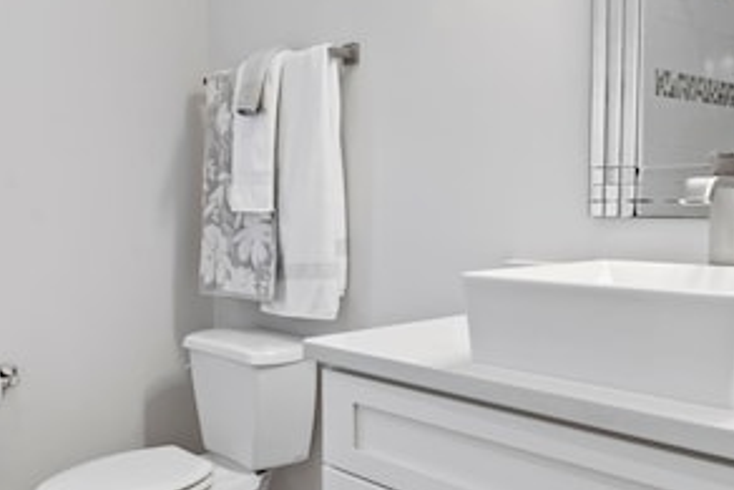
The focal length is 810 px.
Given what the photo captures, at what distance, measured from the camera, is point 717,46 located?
138 cm

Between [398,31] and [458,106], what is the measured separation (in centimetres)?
26

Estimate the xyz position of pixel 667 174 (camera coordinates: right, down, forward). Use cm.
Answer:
(52, -12, 144)

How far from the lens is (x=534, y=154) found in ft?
5.33

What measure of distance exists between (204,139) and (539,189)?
3.83ft

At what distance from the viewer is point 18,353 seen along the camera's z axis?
7.02 feet

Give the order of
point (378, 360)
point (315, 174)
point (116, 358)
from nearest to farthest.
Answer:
point (378, 360) < point (315, 174) < point (116, 358)

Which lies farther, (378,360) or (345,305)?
(345,305)

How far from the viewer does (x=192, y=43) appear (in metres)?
2.47

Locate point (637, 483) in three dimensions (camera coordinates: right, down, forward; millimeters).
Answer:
(301, 268, 911)

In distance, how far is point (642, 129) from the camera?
1.47 m

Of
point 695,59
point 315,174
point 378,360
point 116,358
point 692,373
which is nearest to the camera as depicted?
point 692,373

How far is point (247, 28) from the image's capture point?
2331mm

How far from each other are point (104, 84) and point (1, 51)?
0.94 feet

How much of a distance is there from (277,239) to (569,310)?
1184 mm

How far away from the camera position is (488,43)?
1.69m

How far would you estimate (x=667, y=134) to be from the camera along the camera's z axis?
1444 mm

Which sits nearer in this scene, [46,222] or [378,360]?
[378,360]

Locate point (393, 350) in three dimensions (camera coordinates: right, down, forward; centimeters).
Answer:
(4, 16, 122)

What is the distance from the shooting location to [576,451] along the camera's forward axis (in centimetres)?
96

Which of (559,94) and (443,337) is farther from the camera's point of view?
(559,94)

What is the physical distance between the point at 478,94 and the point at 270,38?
78 cm

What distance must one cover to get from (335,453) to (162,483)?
2.42 ft
